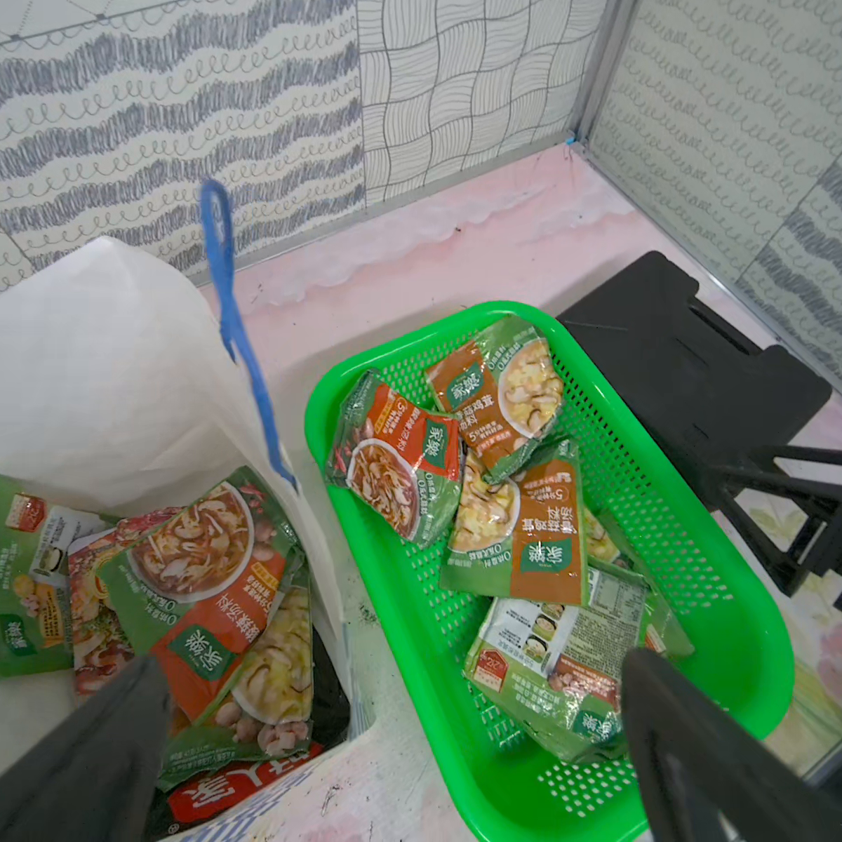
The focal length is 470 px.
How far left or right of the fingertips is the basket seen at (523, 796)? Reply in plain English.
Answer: It comes to 9.0 cm to the right.
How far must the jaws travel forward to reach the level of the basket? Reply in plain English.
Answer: The basket is 11.8 cm ahead.
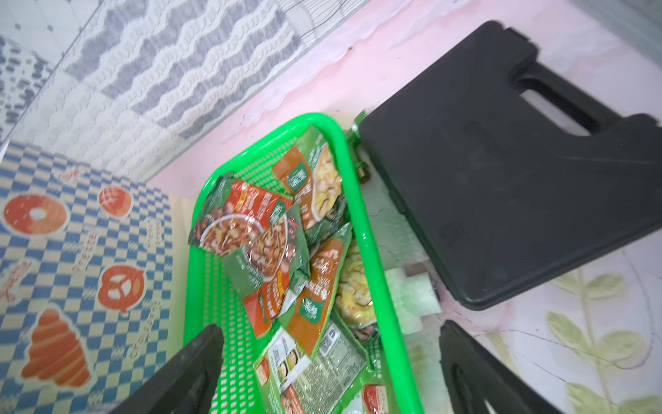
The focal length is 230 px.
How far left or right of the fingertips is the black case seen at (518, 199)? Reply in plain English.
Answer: It comes to 16.0 cm to the right.
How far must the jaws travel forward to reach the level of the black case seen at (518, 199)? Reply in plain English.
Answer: The black case seen at (518, 199) is 11.5 cm ahead.
